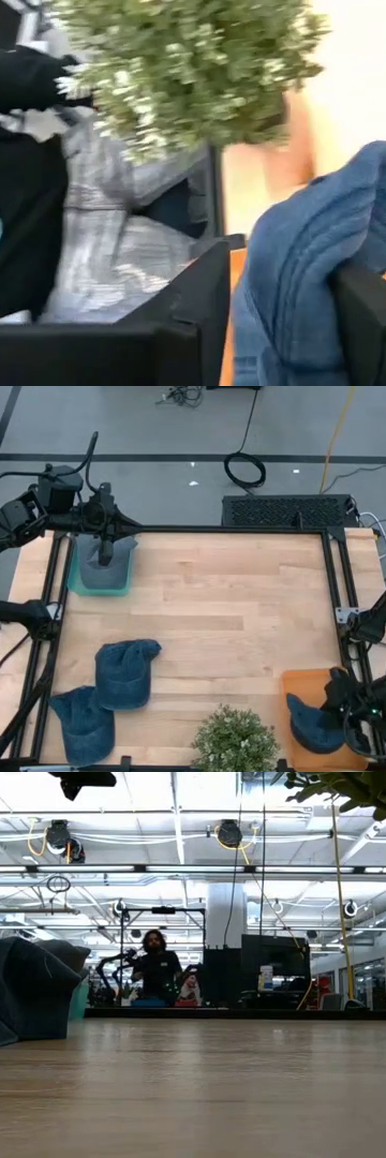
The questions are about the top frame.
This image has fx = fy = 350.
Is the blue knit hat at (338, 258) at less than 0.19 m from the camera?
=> Yes.
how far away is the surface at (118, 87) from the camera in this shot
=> Somewhere near 0.202 m.
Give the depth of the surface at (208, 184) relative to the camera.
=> Depth: 0.358 m.
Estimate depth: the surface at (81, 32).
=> 0.203 m.
